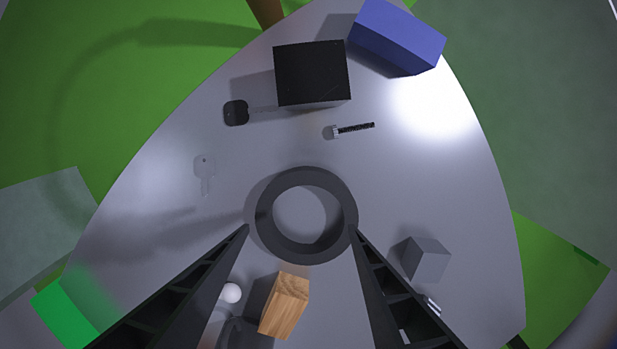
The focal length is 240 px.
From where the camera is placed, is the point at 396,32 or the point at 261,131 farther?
the point at 261,131

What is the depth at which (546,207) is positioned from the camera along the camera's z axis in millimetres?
449

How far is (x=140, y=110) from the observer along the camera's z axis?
101.4cm

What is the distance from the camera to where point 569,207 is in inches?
13.67

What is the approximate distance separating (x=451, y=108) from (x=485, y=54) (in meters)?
0.383

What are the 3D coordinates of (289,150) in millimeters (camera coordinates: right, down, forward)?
(-19, -25, 242)

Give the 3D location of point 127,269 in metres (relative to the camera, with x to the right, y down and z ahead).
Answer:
(-0.292, 0.153, 0.286)

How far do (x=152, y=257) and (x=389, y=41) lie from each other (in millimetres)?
389

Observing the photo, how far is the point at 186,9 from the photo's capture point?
89.9cm

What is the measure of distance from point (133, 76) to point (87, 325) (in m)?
1.183

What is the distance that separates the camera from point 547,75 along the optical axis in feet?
0.873

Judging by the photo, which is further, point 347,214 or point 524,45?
point 524,45

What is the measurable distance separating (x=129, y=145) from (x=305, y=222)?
4.208 ft

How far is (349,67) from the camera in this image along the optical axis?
0.732 ft

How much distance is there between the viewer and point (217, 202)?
25.6 centimetres

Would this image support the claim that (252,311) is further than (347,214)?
Yes

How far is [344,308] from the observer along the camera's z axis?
28.6 centimetres
